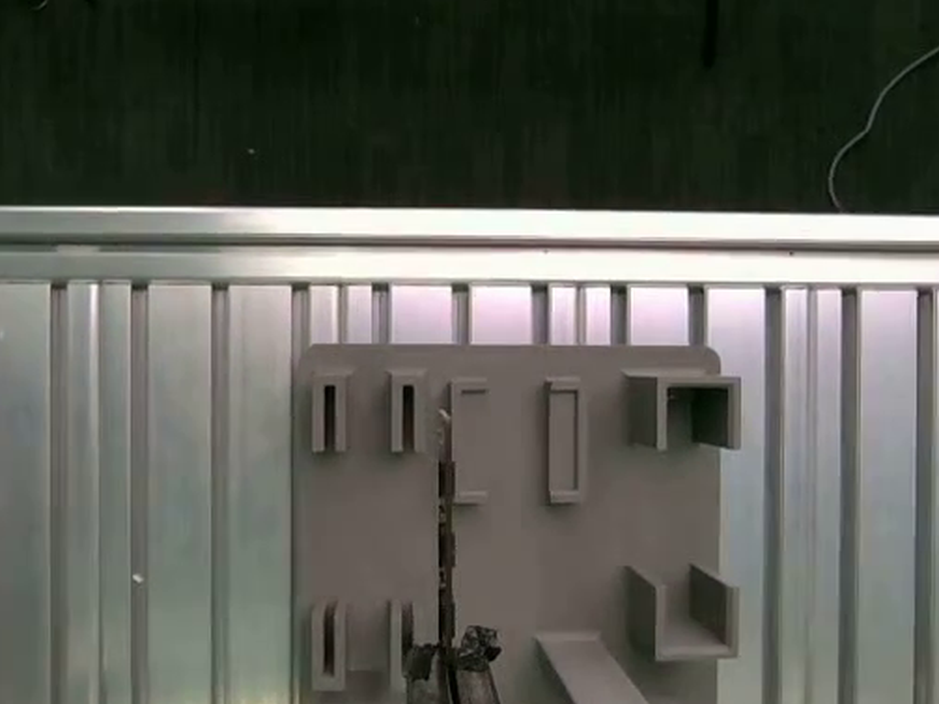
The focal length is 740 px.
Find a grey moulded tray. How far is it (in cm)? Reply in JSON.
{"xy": [585, 458], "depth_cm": 35.1}
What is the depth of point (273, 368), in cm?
36.6
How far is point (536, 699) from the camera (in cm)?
36.5
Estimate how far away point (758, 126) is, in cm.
120.7
